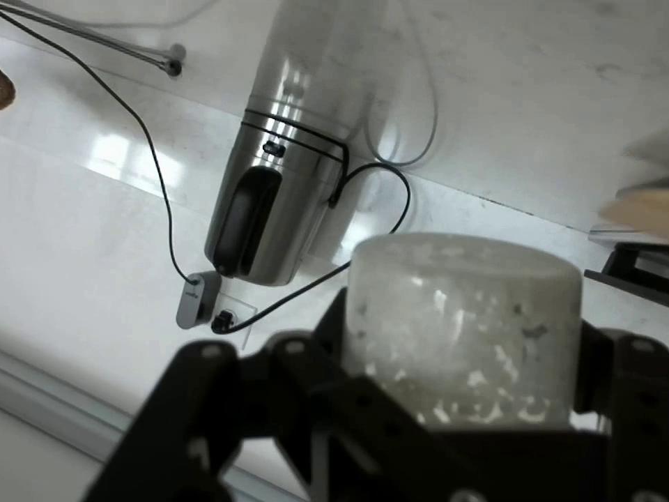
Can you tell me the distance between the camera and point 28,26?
47.8 cm

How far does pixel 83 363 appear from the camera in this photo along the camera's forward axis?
84.3cm

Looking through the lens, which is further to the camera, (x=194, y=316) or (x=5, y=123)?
(x=5, y=123)

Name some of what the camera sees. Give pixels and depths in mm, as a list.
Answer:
- cup [466, 314]: 116 mm

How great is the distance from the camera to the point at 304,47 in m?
0.215

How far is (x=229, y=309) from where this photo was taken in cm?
77.1

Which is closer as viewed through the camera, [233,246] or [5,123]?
[233,246]

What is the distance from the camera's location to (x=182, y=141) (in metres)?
0.769

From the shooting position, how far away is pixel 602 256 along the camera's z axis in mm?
632

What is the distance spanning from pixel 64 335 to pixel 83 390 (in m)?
0.096

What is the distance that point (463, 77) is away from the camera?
0.176 m

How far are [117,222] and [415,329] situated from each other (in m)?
0.782

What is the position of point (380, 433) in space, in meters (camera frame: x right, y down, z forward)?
(0.008, 0.030, 0.084)

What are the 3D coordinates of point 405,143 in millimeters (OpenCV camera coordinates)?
(56, -85, 404)

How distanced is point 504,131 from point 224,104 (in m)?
0.464

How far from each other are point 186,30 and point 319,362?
0.718 feet

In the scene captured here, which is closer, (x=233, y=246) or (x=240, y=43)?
(x=240, y=43)

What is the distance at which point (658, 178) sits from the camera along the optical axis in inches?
8.52
